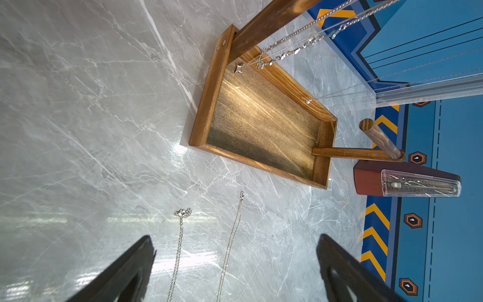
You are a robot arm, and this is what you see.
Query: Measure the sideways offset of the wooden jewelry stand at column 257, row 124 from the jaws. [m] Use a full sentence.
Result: With respect to the gripper tips, the lateral displacement of the wooden jewelry stand at column 257, row 124 is 0.036 m to the right.
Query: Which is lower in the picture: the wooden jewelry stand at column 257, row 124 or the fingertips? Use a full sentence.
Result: In the picture, the fingertips appear lower than the wooden jewelry stand at column 257, row 124.
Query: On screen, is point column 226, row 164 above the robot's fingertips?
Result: Yes.
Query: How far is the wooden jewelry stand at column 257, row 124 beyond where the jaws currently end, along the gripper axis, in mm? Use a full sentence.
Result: The gripper's remaining advance to be level with the wooden jewelry stand at column 257, row 124 is 208 mm.
